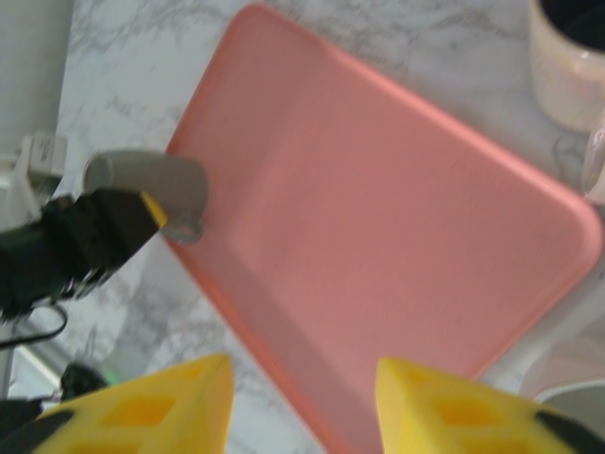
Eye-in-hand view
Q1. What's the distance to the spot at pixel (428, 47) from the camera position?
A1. 287 mm

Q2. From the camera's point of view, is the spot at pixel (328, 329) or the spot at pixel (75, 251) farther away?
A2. the spot at pixel (328, 329)

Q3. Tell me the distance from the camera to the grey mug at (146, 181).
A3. 357 mm

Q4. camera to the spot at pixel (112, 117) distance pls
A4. 520 mm

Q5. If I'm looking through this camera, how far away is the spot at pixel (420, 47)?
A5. 290 mm

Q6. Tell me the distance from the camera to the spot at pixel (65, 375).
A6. 533 mm

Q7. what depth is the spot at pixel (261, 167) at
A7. 369 mm

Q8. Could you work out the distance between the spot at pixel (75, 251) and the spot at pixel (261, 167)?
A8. 177 mm

